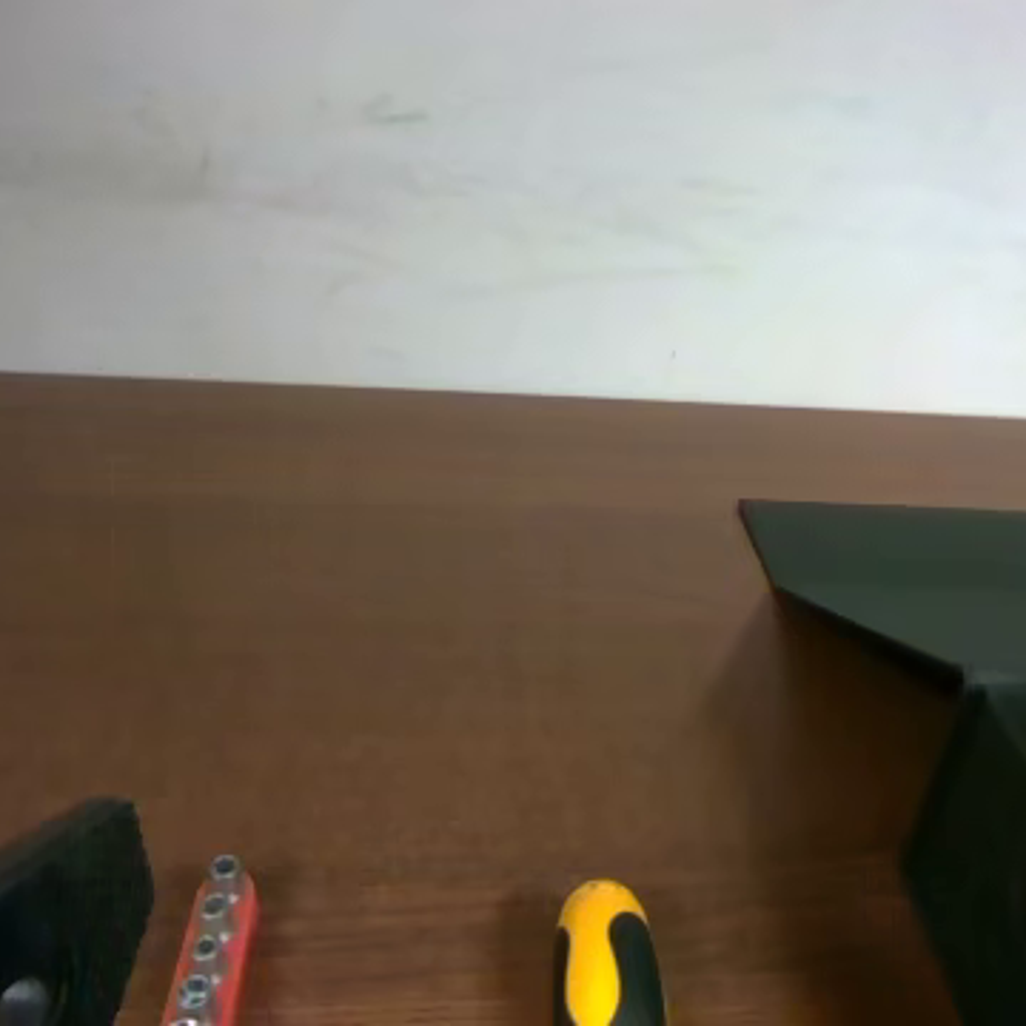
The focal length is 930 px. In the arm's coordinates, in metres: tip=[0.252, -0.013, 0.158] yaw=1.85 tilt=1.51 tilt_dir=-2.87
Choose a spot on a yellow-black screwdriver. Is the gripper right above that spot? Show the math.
Yellow-black screwdriver: pixel (608, 981)
Spot straight below the gripper: below the image
Offset right in the image ~ 0.018 m
Offset up in the image ~ 0.078 m
Image right, in the arm's axes = (cos(yaw), sin(yaw)) = (cos(1.85), sin(1.85)) = (-0.276, 0.961)
Image up, in the arm's axes = (-sin(yaw), cos(yaw)) = (-0.961, -0.276)
Move = offset right * image right + offset up * image up = 0.018 * (-0.276, 0.961) + 0.078 * (-0.961, -0.276) = (-0.080, -0.004) m
Target = tip + move = (0.252, -0.013) + (-0.080, -0.004) = (0.172, -0.017) m
Length of the move = sqrt((-0.080)**2 + (-0.004)**2) = 0.080 m
Lined up (within 0.02 m)? 0.080 >= 0.02, so no
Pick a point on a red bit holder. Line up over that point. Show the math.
Red bit holder: pixel (223, 924)
Spot straight below the gripper: below the image
Offset right in the image ~ -0.087 m
Offset up in the image ~ 0.097 m
Image right, in the arm's axes = (cos(yaw), sin(yaw)) = (cos(1.85), sin(1.85)) = (-0.276, 0.961)
Image up, in the arm's axes = (-sin(yaw), cos(yaw)) = (-0.961, -0.276)
Move = offset right * image right + offset up * image up = -0.087 * (-0.276, 0.961) + 0.097 * (-0.961, -0.276) = (-0.069, -0.110) m
Target = tip + move = (0.252, -0.013) + (-0.069, -0.110) = (0.183, -0.123) m
Length of the move = sqrt((-0.069)**2 + (-0.110)**2) = 0.130 m
Lined up to begin with (within 0.02 m)? 0.130 >= 0.02, so no
